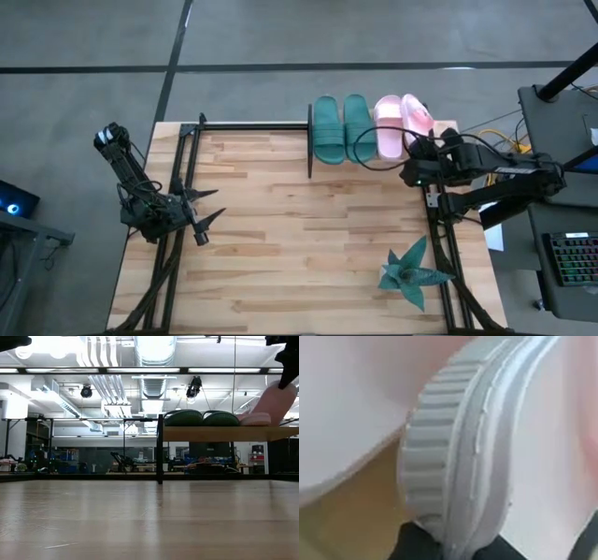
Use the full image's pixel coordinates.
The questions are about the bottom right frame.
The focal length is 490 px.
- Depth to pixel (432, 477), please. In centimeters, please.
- roughly 9.8 centimeters
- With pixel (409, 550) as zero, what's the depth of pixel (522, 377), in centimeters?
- roughly 2.3 centimeters
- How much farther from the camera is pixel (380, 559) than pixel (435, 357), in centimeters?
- roughly 13.5 centimeters
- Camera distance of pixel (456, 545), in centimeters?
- roughly 9.6 centimeters
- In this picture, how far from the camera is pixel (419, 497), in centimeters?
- roughly 9.9 centimeters
